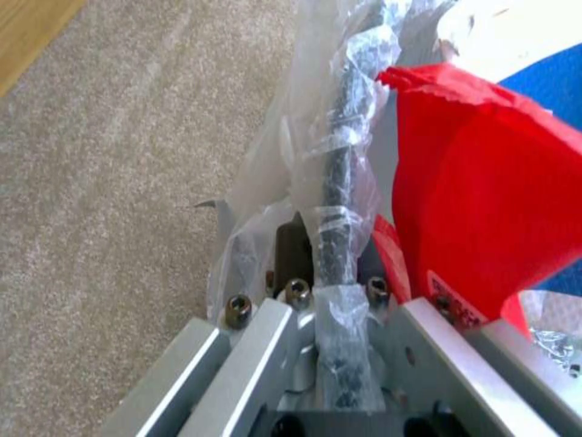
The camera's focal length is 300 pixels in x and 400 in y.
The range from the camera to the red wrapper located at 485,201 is 94 mm.
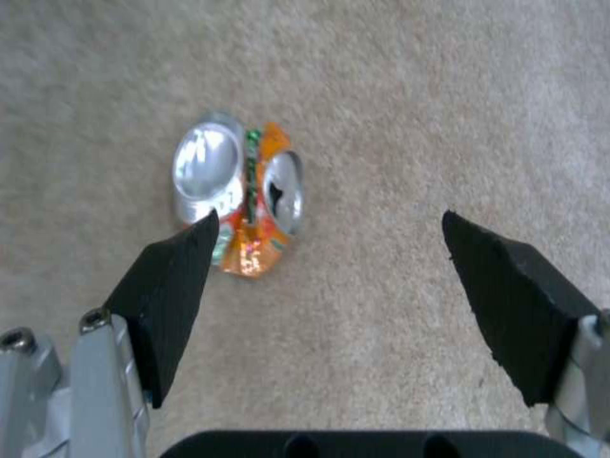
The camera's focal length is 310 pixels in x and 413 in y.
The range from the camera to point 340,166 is 305 mm.
